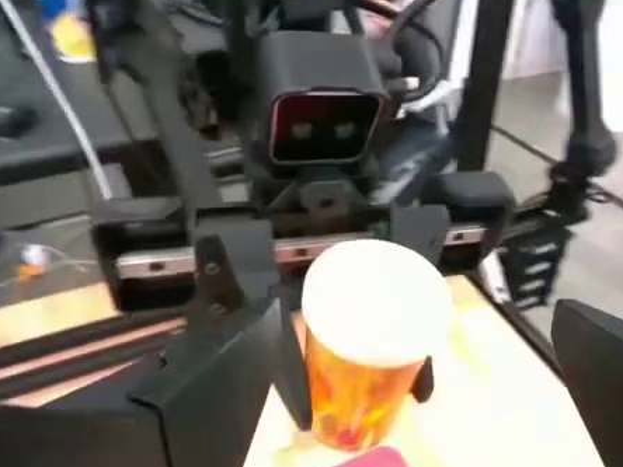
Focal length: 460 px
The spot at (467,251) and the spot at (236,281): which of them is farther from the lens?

spot at (467,251)

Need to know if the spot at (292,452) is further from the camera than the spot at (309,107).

Yes

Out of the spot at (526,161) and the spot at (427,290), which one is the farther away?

spot at (526,161)

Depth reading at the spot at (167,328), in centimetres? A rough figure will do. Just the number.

65

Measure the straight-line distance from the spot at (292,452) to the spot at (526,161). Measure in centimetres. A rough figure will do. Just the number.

272

